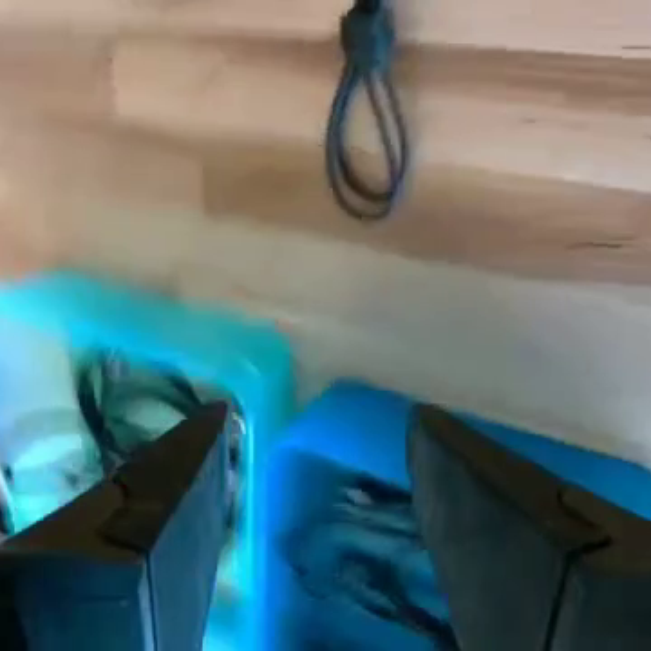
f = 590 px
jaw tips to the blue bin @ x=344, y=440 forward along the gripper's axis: 12.9 cm
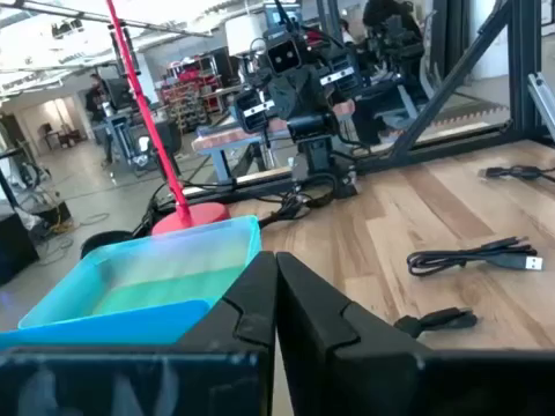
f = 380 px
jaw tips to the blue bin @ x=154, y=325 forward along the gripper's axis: 19.2 cm
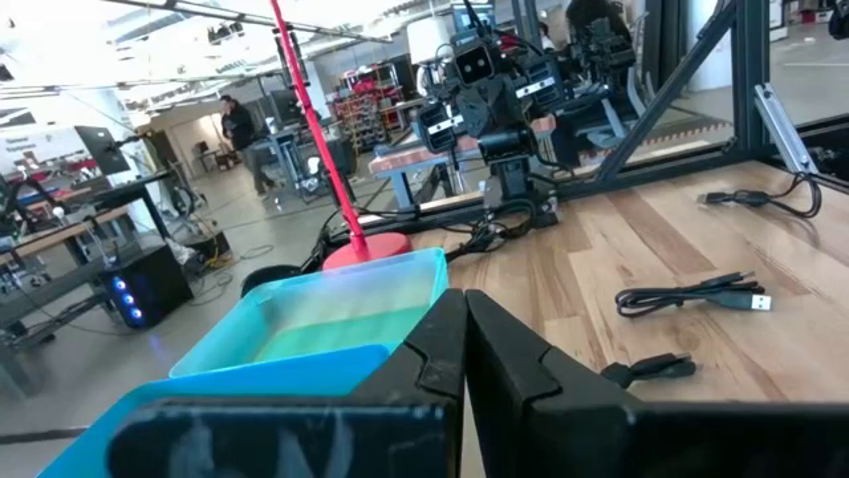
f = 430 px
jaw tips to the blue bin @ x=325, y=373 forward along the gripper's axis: 19.2 cm
